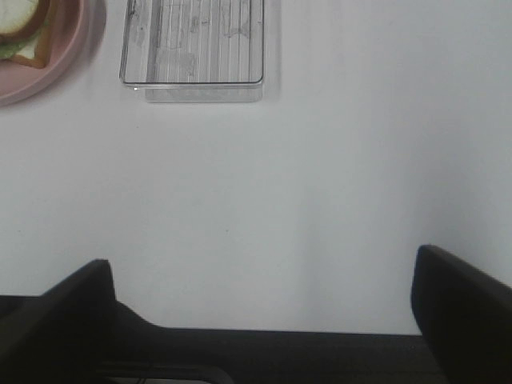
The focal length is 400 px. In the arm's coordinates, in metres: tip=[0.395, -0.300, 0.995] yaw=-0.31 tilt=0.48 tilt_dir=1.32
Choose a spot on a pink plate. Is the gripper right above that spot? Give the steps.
Pink plate: pixel (22, 82)
Spot straight below the gripper: (258, 241)
Gap right in the picture ≈ -0.238 m
Gap up in the picture ≈ 0.158 m
Picture right, in the arm's axes = (cos(yaw), sin(yaw)) = (cos(-0.31), sin(-0.31)) = (0.952, -0.305)
Picture up, in the arm's axes = (-sin(yaw), cos(yaw)) = (0.305, 0.952)
Move = gap right × picture right + gap up × picture up = -0.238 × (0.952, -0.305) + 0.158 × (0.305, 0.952) = (-0.178, 0.223) m
Target = tip + move = (0.395, -0.300) + (-0.178, 0.223) = (0.217, -0.077) m
Distance to move = √((-0.178)² + 0.223²) = 0.285 m
Lined up (within 0.02 m)? 0.285 ≥ 0.02, so no
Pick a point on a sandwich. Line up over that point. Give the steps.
Sandwich: pixel (27, 20)
Spot straight below the gripper: (258, 241)
Gap right in the picture ≈ -0.228 m
Gap up in the picture ≈ 0.215 m
Picture right, in the arm's axes = (cos(yaw), sin(yaw)) = (cos(-0.31), sin(-0.31)) = (0.952, -0.305)
Picture up, in the arm's axes = (-sin(yaw), cos(yaw)) = (0.305, 0.952)
Move = gap right × picture right + gap up × picture up = -0.228 × (0.952, -0.305) + 0.215 × (0.305, 0.952) = (-0.151, 0.274) m
Target = tip + move = (0.395, -0.300) + (-0.151, 0.274) = (0.244, -0.026) m
Distance to move = √((-0.151)² + 0.274²) = 0.313 m
Lined up to begin with (within 0.02 m)? 0.313 ≥ 0.02, so no
